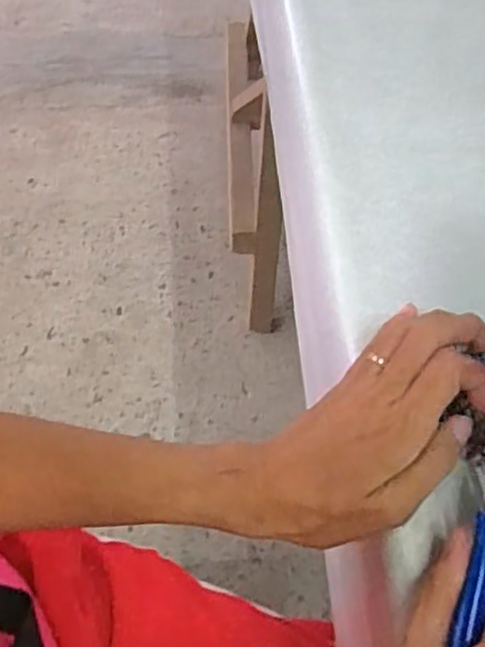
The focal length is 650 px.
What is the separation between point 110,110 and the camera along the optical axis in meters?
1.519

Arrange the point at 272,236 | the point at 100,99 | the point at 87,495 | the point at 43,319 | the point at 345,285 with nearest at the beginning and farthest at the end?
the point at 87,495
the point at 345,285
the point at 272,236
the point at 43,319
the point at 100,99

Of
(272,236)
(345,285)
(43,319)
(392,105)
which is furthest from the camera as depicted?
(43,319)

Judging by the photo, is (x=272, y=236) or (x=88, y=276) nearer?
(x=272, y=236)

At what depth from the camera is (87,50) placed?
1.581 metres

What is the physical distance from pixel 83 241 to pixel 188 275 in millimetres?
237

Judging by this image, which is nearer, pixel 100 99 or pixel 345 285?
pixel 345 285

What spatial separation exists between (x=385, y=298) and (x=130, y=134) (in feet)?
3.940

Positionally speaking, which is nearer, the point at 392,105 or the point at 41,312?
the point at 392,105

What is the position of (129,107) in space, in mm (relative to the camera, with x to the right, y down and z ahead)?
(-274, -526, 1523)

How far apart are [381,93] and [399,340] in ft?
0.771

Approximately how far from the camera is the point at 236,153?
121.8 centimetres

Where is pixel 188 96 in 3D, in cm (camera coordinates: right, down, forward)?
(-13.0, -54.8, 151.1)

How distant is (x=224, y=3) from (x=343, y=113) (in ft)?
4.576

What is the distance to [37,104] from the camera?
150.7cm

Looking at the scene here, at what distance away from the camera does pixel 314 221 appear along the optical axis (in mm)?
446

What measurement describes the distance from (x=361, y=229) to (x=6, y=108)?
4.290ft

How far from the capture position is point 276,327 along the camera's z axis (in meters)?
1.290

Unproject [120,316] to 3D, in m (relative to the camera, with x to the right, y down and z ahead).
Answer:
(-0.240, -0.018, 1.281)

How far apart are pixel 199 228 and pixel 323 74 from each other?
0.897 metres

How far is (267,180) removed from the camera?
3.836 ft

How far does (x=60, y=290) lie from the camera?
4.274ft

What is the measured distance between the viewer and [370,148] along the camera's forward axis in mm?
471
